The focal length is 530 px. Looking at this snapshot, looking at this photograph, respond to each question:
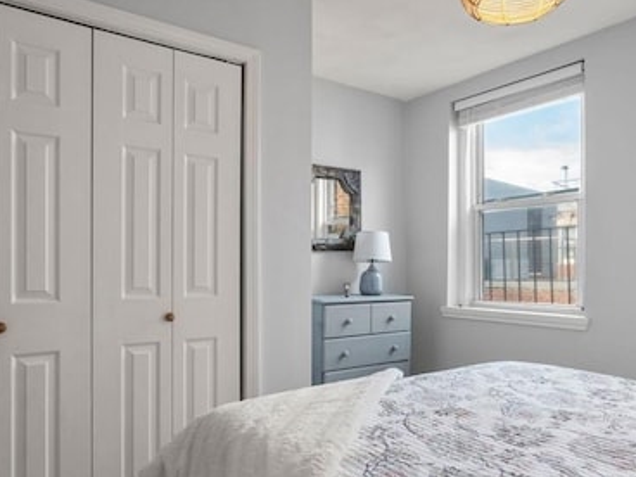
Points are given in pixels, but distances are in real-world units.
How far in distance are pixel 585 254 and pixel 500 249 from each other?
2.54ft

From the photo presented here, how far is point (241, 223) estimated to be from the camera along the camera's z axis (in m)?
2.54

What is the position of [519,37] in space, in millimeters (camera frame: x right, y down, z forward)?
(1198, -1185, 3119)

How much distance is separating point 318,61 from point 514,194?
5.35 feet

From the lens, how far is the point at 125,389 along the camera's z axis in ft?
7.22

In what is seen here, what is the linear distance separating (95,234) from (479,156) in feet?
9.30

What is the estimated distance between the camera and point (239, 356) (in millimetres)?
2496

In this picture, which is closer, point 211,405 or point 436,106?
point 211,405

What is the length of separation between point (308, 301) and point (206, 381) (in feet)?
2.12

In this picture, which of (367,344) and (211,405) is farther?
(367,344)

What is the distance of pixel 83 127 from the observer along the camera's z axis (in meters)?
2.16

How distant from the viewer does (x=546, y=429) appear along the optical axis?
4.24 ft

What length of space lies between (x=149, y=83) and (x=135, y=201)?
0.49 metres

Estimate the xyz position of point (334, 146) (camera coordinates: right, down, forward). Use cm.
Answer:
(14, -68, 399)

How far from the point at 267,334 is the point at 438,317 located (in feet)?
6.10

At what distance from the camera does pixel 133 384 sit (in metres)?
2.22

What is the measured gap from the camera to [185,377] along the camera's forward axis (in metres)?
2.34

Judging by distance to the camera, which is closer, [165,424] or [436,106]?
[165,424]

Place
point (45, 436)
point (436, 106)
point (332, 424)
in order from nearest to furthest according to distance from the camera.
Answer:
point (332, 424)
point (45, 436)
point (436, 106)

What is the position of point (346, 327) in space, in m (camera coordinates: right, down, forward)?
(0.19, 0.58, 3.41)

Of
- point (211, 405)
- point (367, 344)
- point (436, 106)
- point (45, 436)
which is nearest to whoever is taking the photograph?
point (45, 436)

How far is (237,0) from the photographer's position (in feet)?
8.41

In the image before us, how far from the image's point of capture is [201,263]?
241 cm
